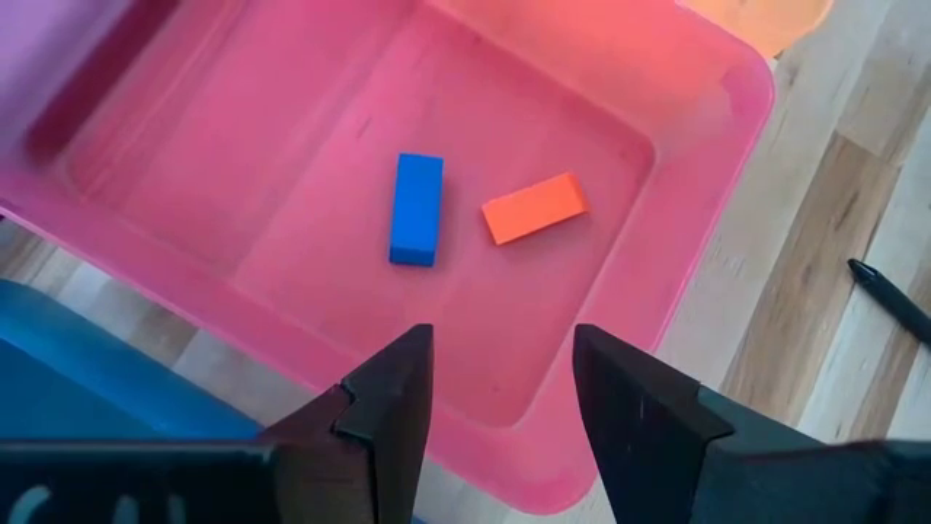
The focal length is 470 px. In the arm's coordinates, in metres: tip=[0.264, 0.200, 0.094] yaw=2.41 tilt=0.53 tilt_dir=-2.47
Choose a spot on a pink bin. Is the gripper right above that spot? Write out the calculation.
Pink bin: pixel (684, 219)
Going straight down, the gripper lands at: (469, 348)
Gap right in the picture ~ 0.081 m
Gap up in the picture ~ 0.050 m
Picture right, in the arm's axes = (cos(yaw), sin(yaw)) = (cos(2.41), sin(2.41)) = (-0.744, 0.668)
Picture up, in the arm's axes = (-sin(yaw), cos(yaw)) = (-0.668, -0.744)
Move = gap right * picture right + gap up * picture up = 0.081 * (-0.744, 0.668) + 0.050 * (-0.668, -0.744) = (-0.094, 0.017) m
Target = tip + move = (0.264, 0.200) + (-0.094, 0.017) = (0.170, 0.217) m
Distance to move = sqrt((-0.094)**2 + 0.017**2) = 0.096 m
Lined up (within 0.02 m)? 0.096 >= 0.02, so no
